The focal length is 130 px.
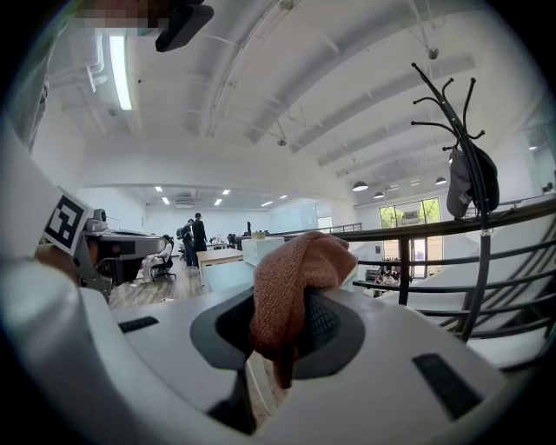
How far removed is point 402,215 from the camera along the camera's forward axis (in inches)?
161.14

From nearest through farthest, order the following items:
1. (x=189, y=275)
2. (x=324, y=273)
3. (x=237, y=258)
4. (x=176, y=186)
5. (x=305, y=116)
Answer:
(x=324, y=273) → (x=237, y=258) → (x=176, y=186) → (x=305, y=116) → (x=189, y=275)

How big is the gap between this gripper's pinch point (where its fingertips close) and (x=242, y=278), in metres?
0.906

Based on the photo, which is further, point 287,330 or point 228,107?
point 228,107

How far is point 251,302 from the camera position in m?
0.076

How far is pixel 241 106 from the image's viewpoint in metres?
2.178

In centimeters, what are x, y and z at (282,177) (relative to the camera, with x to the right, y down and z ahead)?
(6.5, -124.8, 391.3)

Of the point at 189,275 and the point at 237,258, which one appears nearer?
the point at 237,258

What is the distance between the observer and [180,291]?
2.120m

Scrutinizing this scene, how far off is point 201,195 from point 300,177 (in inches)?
165.03

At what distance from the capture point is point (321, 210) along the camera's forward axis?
569.3cm

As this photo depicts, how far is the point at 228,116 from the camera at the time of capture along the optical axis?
2.354 metres

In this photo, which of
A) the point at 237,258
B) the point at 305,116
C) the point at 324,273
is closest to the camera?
the point at 324,273

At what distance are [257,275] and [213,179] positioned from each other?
10.565 feet

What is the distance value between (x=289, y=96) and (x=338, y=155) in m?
2.713

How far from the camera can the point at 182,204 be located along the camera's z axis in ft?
16.648

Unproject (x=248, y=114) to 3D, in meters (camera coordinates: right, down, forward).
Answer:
(-0.711, -2.332, 2.441)

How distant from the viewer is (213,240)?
5018 millimetres

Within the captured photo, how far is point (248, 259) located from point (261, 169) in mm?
2837

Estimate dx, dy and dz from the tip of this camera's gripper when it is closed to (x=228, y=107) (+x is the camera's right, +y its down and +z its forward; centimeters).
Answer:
(-98.6, -215.2, 183.2)

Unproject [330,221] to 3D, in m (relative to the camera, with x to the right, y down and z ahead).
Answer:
(2.226, 0.122, 5.638)

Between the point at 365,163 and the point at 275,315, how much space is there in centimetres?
569.6

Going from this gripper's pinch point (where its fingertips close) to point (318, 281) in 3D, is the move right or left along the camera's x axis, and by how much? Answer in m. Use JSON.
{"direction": "right", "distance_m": 0.033}

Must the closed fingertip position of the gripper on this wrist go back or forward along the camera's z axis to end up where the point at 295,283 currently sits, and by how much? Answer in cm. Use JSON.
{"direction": "back", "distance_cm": 3.0}

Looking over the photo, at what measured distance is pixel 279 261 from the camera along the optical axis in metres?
0.085

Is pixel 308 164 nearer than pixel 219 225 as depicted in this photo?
Yes

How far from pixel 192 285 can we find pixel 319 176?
209.40 inches
